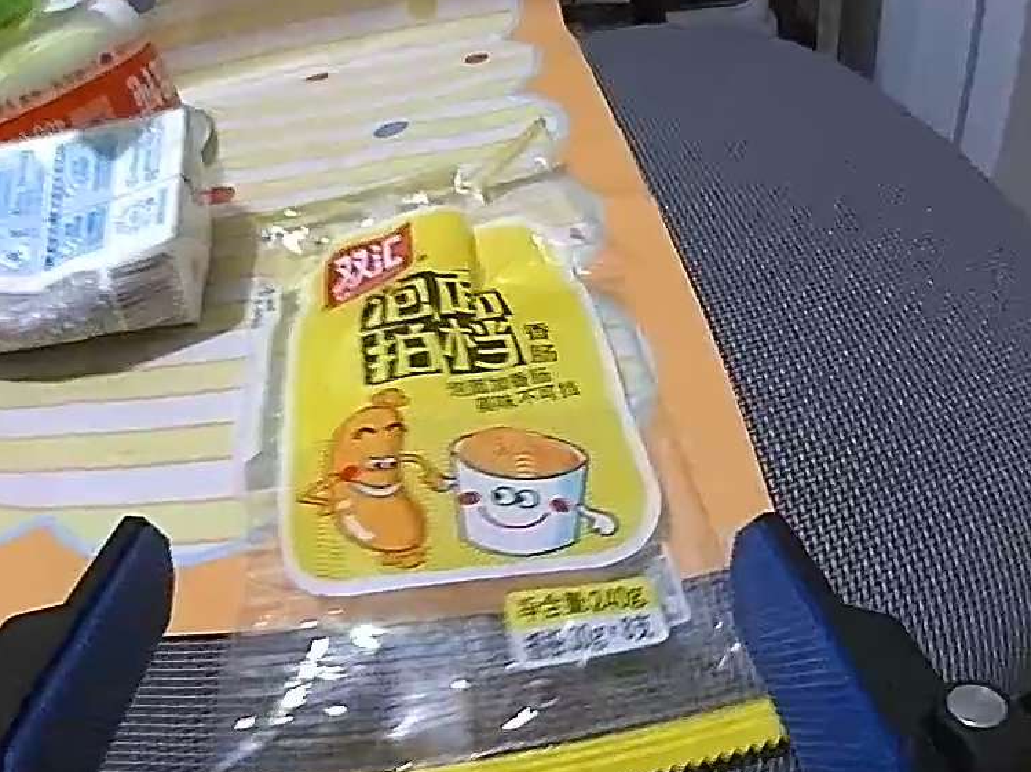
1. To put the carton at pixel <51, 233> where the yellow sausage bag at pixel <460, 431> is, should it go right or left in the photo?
right
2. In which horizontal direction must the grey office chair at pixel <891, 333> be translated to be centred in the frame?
left
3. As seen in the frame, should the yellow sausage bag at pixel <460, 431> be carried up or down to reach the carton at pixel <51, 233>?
up
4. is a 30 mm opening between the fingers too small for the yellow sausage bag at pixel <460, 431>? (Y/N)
Y
